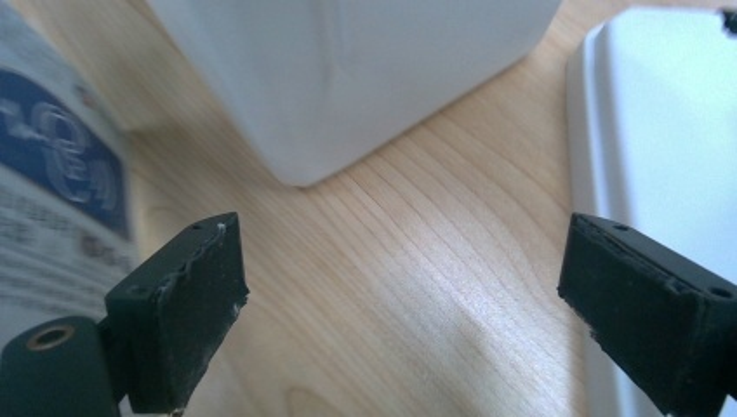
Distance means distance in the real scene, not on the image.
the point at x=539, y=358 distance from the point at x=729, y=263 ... 7.0cm.
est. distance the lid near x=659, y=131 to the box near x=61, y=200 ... 21.9cm.
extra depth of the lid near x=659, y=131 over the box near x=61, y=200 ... 2.6cm.
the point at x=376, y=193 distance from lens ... 16.9cm.
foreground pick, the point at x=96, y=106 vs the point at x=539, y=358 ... The point at x=539, y=358.
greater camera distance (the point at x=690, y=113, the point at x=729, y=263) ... The point at x=690, y=113.
